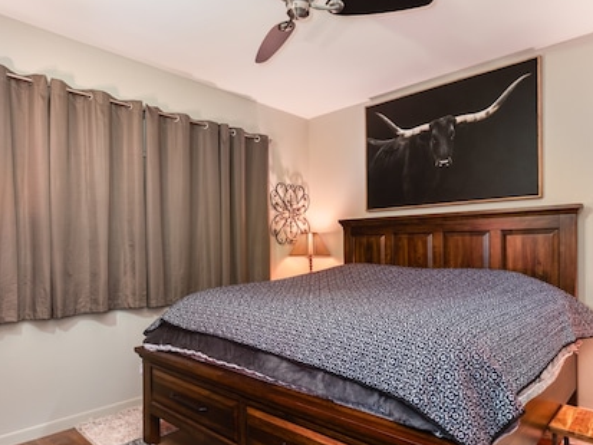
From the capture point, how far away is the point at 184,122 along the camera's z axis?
10.5 feet

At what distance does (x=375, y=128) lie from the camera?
3.81m

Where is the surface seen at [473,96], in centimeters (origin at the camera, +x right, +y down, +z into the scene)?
(136, -96, 316)

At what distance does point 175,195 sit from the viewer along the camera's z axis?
3.12 metres

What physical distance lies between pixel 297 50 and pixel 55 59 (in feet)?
5.12

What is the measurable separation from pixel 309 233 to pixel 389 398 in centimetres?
290

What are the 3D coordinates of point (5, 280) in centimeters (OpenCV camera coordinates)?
(-166, 34, 237)

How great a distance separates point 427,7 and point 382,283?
1655 millimetres

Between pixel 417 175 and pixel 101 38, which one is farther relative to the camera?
pixel 417 175

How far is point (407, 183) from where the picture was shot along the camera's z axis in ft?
11.7

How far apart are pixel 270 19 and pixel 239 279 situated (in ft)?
6.56

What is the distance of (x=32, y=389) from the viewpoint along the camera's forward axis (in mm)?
2476

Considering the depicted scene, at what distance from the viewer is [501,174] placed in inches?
118

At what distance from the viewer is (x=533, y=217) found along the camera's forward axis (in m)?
2.76

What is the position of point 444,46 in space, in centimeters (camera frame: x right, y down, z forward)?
(102, -120, 286)

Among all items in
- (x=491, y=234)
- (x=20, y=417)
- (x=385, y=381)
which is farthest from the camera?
(x=491, y=234)

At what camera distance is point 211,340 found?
195 centimetres

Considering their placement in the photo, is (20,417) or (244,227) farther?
(244,227)

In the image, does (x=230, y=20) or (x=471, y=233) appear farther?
(x=471, y=233)

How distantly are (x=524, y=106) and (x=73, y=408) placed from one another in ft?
12.1

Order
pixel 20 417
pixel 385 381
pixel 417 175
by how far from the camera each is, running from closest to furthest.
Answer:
pixel 385 381 < pixel 20 417 < pixel 417 175

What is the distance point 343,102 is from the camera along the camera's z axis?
3963 mm

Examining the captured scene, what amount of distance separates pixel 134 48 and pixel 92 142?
28.7 inches
